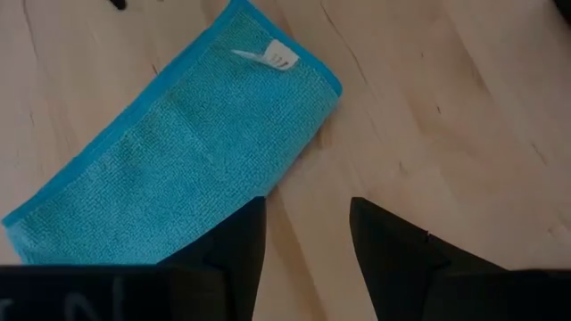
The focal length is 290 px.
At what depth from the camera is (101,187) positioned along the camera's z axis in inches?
7.42

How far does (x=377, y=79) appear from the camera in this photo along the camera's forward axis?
0.607 ft

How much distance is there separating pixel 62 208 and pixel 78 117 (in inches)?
2.61

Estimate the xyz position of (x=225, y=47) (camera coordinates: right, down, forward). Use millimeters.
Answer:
(-42, -77, 191)

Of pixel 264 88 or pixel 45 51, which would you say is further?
pixel 45 51

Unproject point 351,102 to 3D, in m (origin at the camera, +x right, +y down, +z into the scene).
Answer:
(0.040, -0.039, 0.185)

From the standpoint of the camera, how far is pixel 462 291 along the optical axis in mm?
50

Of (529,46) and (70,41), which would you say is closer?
(529,46)

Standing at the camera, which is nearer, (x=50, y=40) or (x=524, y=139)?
(x=524, y=139)

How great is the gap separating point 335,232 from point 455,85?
11.8cm

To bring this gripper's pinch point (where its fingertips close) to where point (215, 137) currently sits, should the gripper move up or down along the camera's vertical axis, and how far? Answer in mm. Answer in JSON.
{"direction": "up", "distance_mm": 35}

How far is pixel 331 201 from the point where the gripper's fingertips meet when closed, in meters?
0.069

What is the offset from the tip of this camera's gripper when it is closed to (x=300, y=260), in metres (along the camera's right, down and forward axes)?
(-0.003, 0.040, 0.064)

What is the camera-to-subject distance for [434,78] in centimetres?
18.1

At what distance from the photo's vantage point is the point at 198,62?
0.193 m

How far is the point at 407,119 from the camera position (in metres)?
0.179

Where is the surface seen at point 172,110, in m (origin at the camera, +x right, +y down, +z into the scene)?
(-0.076, -0.035, 0.190)

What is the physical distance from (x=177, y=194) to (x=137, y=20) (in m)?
0.138

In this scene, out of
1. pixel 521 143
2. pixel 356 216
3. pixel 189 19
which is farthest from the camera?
pixel 189 19

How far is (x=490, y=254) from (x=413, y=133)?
8.1 cm

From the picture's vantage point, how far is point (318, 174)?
0.592 ft

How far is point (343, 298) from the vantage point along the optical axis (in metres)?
0.167

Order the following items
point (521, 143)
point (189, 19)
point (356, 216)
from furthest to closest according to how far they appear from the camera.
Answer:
1. point (189, 19)
2. point (521, 143)
3. point (356, 216)

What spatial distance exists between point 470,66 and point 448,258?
16.3 centimetres

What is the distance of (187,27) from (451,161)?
0.656 feet

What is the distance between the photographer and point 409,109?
180mm

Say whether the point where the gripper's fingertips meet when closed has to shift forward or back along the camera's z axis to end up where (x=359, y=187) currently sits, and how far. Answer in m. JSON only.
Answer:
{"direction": "forward", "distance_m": 0.067}
